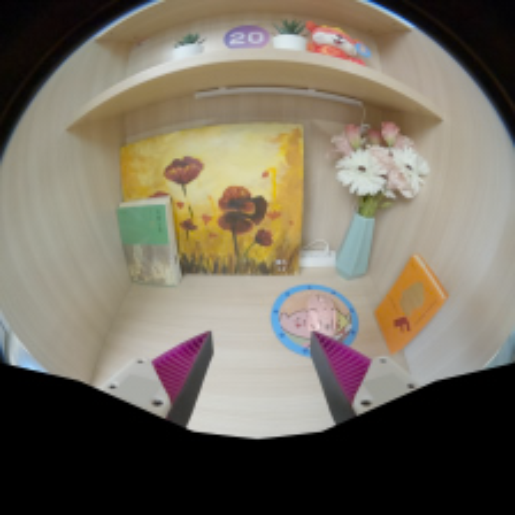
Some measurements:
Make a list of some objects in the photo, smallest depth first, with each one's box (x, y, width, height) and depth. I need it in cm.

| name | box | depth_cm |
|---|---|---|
| pink and white flower | [382, 122, 18, 25] | 28.2 |
| pink and white flower | [393, 133, 21, 16] | 28.7 |
| orange book | [375, 255, 73, 99] | 29.8 |
| pink and white flower | [345, 124, 18, 25] | 33.0 |
| pink and white flower | [366, 129, 16, 16] | 34.1 |
| pink and white flower | [331, 133, 21, 23] | 36.8 |
| round blue coaster | [271, 285, 88, 71] | 39.9 |
| green book | [117, 198, 65, 87] | 46.1 |
| yellow flower painting | [120, 122, 183, 154] | 46.1 |
| light blue vase | [336, 214, 39, 64] | 48.6 |
| white power strip | [299, 251, 37, 16] | 58.4 |

